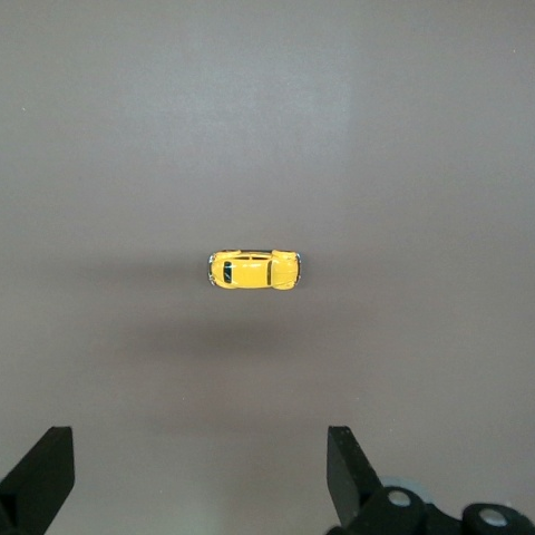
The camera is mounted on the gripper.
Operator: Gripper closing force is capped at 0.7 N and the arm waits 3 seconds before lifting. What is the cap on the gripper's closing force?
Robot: 0.7 N
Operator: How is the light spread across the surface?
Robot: The light is uneven, with a soft bright patch near the top and blurry shadows around the middle.
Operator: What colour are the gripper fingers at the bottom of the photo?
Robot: The gripper fingers are black.
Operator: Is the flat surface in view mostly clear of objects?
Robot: Yes, mostly clear.
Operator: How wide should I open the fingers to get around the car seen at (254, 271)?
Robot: 4.5cm
